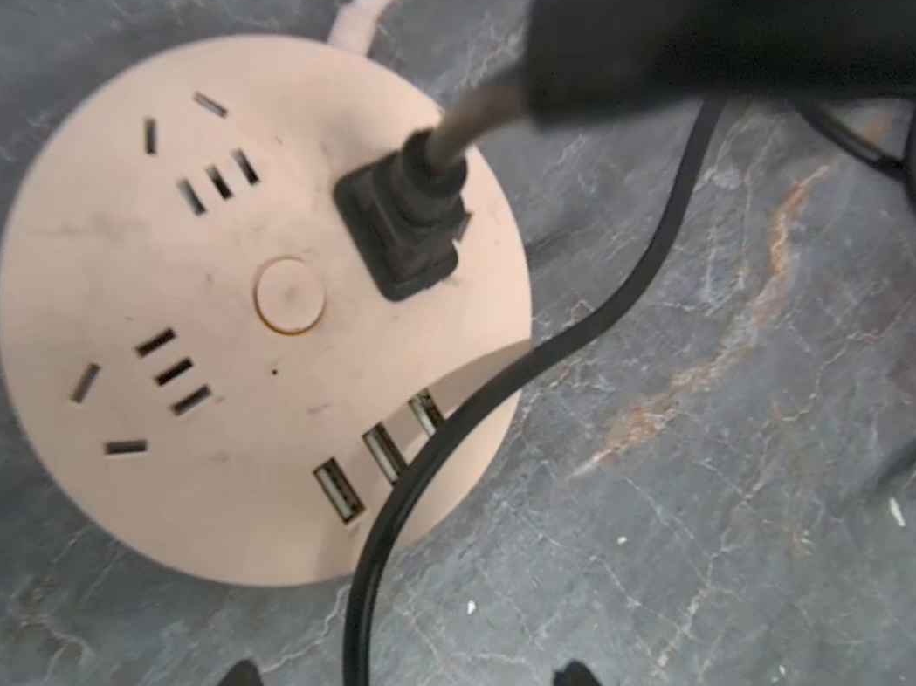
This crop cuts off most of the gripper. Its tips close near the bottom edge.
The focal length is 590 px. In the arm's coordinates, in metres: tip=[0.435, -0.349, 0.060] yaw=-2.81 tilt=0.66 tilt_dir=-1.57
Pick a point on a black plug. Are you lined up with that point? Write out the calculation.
Black plug: pixel (396, 196)
Spot straight below the gripper: (359, 598)
Error right in the image ≈ -0.004 m
Error up in the image ≈ 0.075 m
Image right, in the arm's axes = (cos(yaw), sin(yaw)) = (cos(-2.81), sin(-2.81)) = (-0.946, -0.326)
Image up, in the arm's axes = (-sin(yaw), cos(yaw)) = (0.326, -0.946)
Move = error right × image right + error up × image up = -0.004 × (-0.946, -0.326) + 0.075 × (0.326, -0.946) = (0.028, -0.070) m
Goal = tip + move = (0.435, -0.349) + (0.028, -0.070) = (0.463, -0.419) m
Length of the move = √(0.028² + (-0.070)²) = 0.075 m
Lined up (within 0.02 m)? 0.075 ≥ 0.02, so no
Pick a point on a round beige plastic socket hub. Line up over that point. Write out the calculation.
Round beige plastic socket hub: pixel (228, 393)
Spot straight below the gripper: (359, 598)
Error right in the image ≈ -0.032 m
Error up in the image ≈ 0.045 m
Image right, in the arm's axes = (cos(yaw), sin(yaw)) = (cos(-2.81), sin(-2.81)) = (-0.946, -0.326)
Image up, in the arm's axes = (-sin(yaw), cos(yaw)) = (0.326, -0.946)
Move = error right × image right + error up × image up = -0.032 × (-0.946, -0.326) + 0.045 × (0.326, -0.946) = (0.045, -0.032) m
Goal = tip + move = (0.435, -0.349) + (0.045, -0.032) = (0.480, -0.381) m
Length of the move = √(0.045² + (-0.032)²) = 0.055 m
Lined up before moving (within 0.02 m)? 0.055 ≥ 0.02, so no
